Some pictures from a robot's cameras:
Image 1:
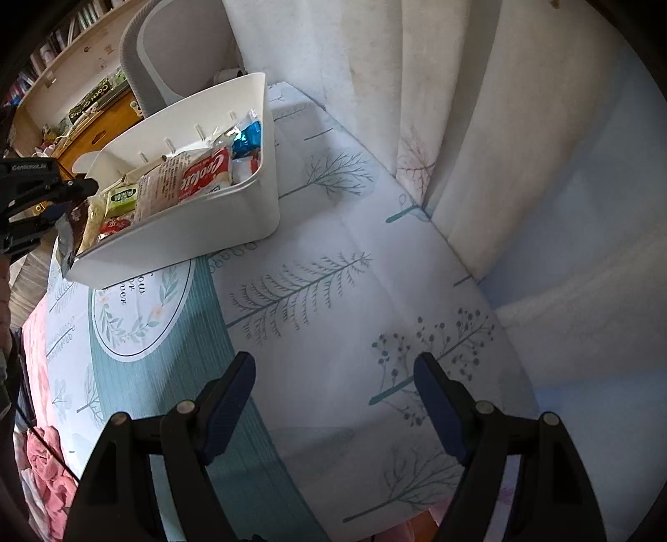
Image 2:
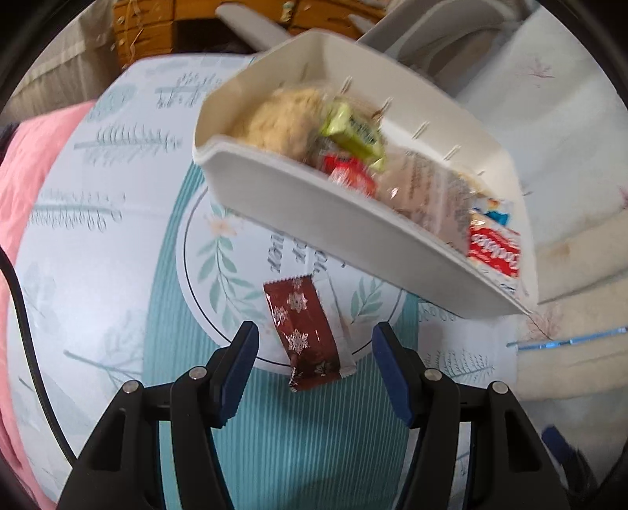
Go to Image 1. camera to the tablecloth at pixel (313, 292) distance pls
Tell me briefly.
I'd estimate 22.3 cm.
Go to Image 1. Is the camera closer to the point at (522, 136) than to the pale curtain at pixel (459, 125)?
yes
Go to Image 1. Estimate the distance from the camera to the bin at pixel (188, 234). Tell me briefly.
The bin at pixel (188, 234) sits about 19.7 cm away.
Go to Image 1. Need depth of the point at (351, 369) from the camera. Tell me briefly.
19.8 cm, roughly.
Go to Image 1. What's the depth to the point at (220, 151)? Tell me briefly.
That's 18.1 cm.
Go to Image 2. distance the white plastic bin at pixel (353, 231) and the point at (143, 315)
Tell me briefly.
That's roughly 15.8 cm.
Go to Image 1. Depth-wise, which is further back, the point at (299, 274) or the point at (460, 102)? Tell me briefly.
The farther one is the point at (299, 274).
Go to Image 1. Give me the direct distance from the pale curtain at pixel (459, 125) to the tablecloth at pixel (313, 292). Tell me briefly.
It's about 17.9 cm.
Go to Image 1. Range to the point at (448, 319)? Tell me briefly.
20.6 cm or so.
